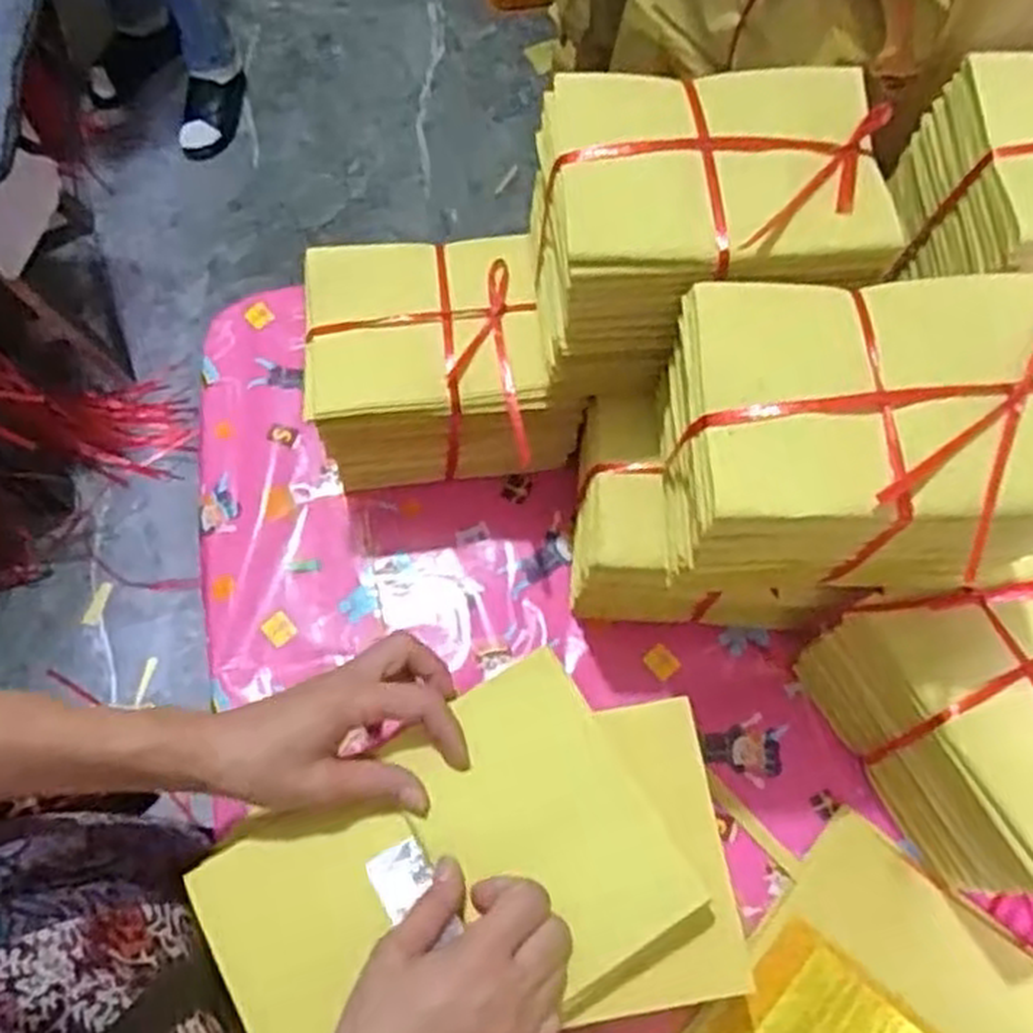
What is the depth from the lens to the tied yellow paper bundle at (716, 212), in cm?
50.1
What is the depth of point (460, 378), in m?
0.564
